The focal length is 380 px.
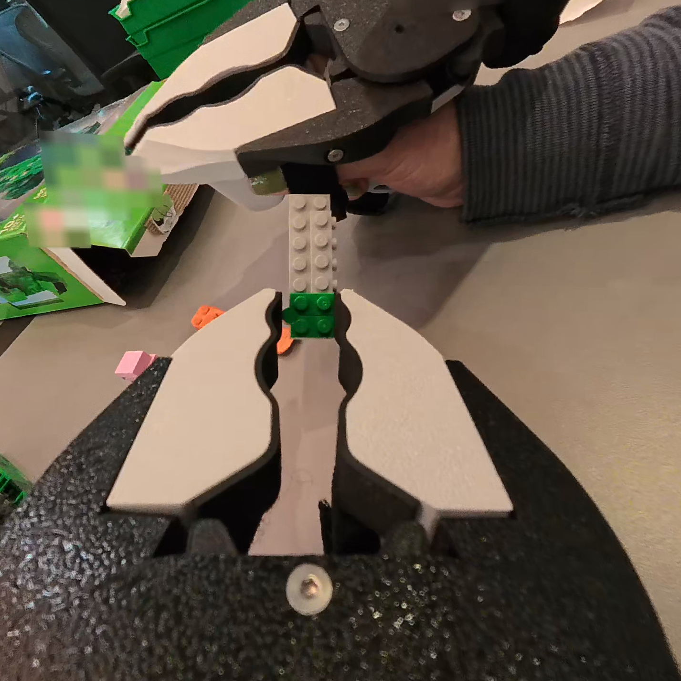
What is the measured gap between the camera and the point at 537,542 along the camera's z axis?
63 mm

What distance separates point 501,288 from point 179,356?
0.490 feet

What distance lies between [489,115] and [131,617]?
200mm

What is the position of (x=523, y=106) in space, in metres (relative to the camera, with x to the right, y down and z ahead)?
(0.076, -0.099, 0.165)

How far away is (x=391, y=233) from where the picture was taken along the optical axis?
0.753 ft

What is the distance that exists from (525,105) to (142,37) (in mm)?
458

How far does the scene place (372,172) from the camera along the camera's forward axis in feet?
0.566

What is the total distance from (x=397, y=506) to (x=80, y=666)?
0.156 feet

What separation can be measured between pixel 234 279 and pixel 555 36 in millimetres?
292

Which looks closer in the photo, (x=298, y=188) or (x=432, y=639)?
(x=432, y=639)

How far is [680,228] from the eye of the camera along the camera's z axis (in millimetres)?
173

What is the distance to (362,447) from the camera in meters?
0.075

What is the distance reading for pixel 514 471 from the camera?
7.4 centimetres

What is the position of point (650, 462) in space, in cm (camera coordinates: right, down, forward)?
(9.6, 3.8, 13.3)

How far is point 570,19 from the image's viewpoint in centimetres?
28.3

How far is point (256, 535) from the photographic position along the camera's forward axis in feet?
0.516

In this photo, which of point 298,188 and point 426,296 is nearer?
point 298,188

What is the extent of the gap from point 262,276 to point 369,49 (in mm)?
144

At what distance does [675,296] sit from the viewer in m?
0.159

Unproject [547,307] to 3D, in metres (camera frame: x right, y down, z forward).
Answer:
(0.087, -0.015, 0.172)

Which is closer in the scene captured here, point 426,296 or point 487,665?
point 487,665
